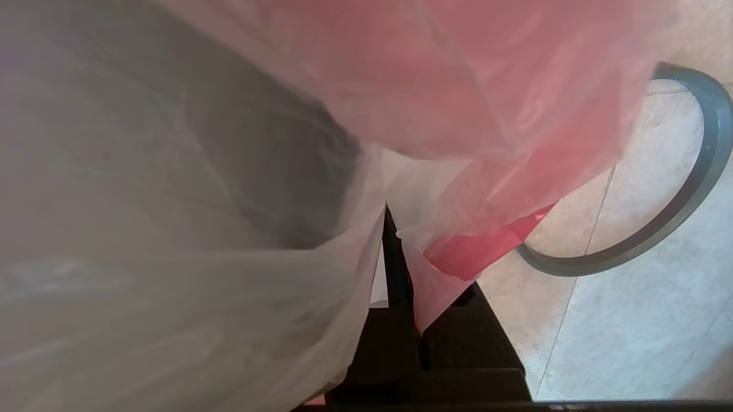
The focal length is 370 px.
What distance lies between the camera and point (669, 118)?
40.9 centimetres

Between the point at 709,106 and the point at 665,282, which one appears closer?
the point at 709,106

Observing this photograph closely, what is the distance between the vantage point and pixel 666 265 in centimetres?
55.0

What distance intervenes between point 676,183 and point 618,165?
10.6 cm

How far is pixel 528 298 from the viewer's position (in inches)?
20.58

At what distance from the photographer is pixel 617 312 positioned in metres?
0.588

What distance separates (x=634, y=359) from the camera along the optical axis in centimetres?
67.4

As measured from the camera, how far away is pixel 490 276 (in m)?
0.483

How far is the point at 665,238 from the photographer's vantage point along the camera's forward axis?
518 millimetres

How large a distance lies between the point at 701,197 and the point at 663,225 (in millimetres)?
52

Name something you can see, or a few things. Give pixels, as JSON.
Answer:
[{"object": "new bag", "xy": [171, 240]}, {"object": "grey ring", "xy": [695, 194]}]

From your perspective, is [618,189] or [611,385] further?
[611,385]

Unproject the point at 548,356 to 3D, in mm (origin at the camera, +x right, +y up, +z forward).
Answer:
(304, -249, 614)

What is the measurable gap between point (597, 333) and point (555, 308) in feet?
0.441

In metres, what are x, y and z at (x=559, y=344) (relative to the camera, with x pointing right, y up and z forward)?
(0.316, -0.226, 0.604)

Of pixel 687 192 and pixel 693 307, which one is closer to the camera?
pixel 687 192

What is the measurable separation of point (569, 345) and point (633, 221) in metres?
0.245

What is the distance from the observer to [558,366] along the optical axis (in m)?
0.637
